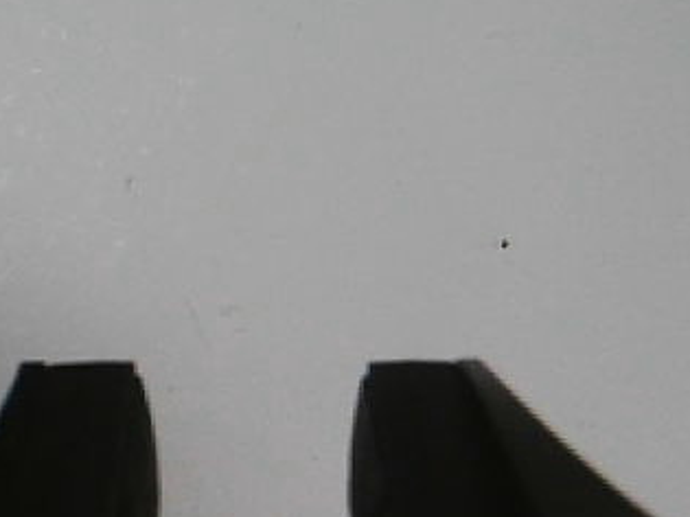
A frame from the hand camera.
Q: distance from camera to the point at x=548, y=250 in inches?
A: 17.3
Q: depth from camera for the point at x=380, y=454
(in inches)
A: 4.0
Q: Measured from the camera, is the point at x=432, y=134 farther than the point at x=393, y=408? Reply YES or NO.
A: YES
Q: What's the spatial distance between the point at x=380, y=454 and the point at x=417, y=165 in inches?
A: 13.6
